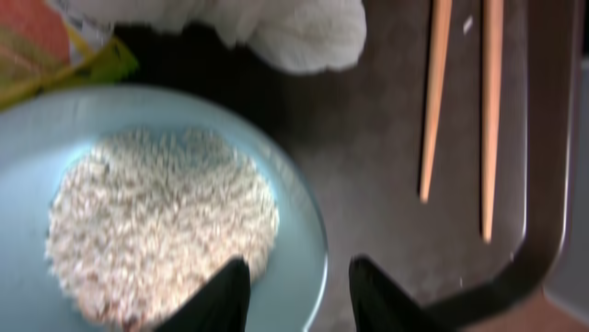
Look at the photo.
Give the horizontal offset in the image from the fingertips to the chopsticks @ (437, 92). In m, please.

Right: 0.068 metres

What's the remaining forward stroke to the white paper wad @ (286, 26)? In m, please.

Around 0.040 metres

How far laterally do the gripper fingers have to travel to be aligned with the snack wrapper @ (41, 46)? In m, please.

Left: 0.089 metres

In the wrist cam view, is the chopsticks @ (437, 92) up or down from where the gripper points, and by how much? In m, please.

Up: 0.041 metres

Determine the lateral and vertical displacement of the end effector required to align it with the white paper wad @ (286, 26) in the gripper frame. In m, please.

Left: 0.002 metres; up: 0.070 metres

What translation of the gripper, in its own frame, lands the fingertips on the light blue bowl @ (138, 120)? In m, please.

Left: 0.059 metres; up: 0.038 metres; forward: 0.038 metres

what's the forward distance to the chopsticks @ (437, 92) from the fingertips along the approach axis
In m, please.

Around 0.073 metres

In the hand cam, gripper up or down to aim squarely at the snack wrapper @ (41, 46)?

Up

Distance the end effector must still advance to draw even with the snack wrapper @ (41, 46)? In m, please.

Around 0.041 metres

